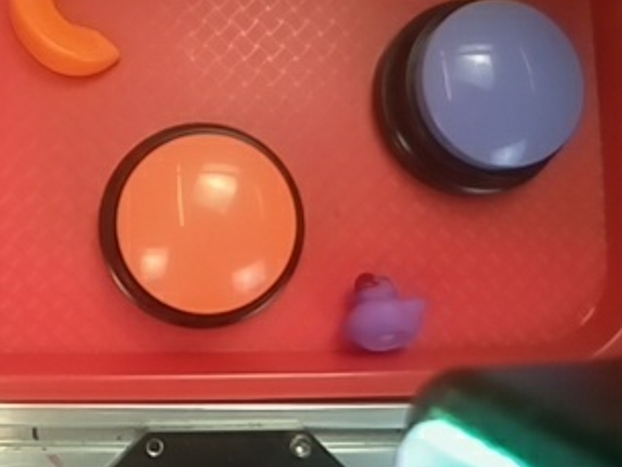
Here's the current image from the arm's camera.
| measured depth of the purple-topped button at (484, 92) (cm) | 30.3 |
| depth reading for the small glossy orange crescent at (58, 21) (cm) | 28.5 |
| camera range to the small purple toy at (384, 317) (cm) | 30.2 |
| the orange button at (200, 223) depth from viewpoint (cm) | 27.1 |
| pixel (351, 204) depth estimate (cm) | 31.7 |
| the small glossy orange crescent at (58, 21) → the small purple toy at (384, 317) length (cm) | 19.4 |
